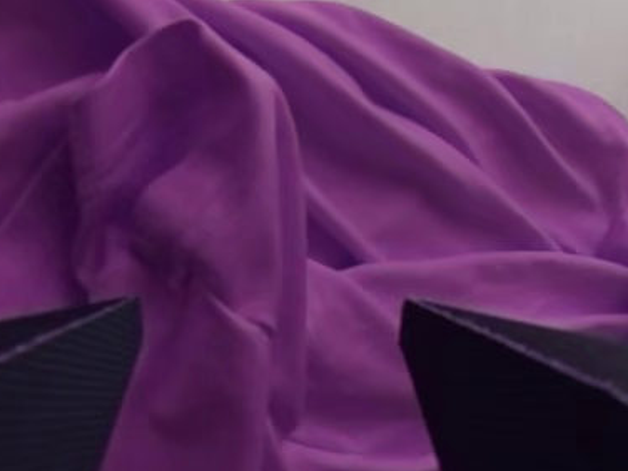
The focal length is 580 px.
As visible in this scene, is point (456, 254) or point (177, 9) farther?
point (456, 254)

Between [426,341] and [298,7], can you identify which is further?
[298,7]

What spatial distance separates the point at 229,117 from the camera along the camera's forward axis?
0.14 m

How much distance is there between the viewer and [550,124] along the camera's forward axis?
305 millimetres

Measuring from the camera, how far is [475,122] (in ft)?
0.87

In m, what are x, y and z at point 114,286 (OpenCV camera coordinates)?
(-0.052, 0.014, 0.146)

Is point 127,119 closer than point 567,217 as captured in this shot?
Yes

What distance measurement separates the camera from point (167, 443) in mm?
157

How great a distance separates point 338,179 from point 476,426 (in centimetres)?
14.3

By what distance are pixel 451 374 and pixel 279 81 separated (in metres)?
0.13

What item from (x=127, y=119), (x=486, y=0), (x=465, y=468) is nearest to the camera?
(x=465, y=468)

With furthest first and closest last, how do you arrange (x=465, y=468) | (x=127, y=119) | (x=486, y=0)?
(x=486, y=0) → (x=127, y=119) → (x=465, y=468)

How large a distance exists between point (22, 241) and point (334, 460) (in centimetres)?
14.4

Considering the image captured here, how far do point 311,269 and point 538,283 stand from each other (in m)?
0.16

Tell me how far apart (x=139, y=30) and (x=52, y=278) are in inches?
2.80

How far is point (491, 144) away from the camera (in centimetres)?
27.6

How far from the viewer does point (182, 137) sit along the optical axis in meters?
0.14

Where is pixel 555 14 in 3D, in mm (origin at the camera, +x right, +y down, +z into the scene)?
(170, -147, 353)

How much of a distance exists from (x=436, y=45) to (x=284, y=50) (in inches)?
3.73

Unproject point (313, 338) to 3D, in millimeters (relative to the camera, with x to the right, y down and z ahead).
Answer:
(0, 35, 193)

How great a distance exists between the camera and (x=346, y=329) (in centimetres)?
20.5

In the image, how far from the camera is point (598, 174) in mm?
339

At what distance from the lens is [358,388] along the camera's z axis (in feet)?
0.70
